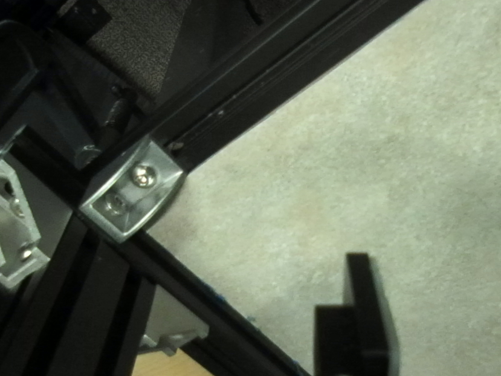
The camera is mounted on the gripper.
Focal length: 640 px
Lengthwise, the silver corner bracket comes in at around 3.5 cm.
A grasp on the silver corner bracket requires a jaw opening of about 2.0 cm.
